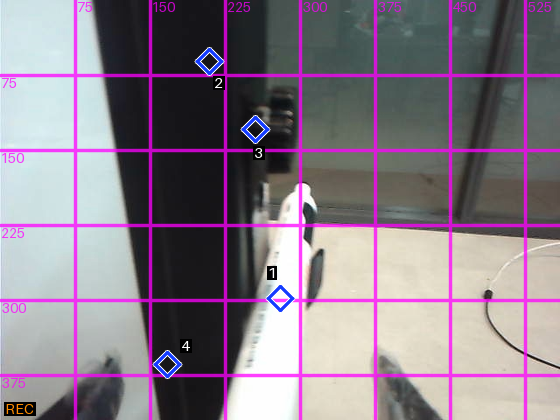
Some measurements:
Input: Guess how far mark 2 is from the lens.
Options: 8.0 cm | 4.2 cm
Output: 8.0 cm
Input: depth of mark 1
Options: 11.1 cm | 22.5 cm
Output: 11.1 cm
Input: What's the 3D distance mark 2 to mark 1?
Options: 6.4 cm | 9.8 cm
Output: 6.4 cm
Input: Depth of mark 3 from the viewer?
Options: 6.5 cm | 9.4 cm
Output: 9.4 cm
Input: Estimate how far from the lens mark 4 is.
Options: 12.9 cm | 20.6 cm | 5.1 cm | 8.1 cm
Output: 12.9 cm
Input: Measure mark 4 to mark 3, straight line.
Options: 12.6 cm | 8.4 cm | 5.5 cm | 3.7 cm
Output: 8.4 cm
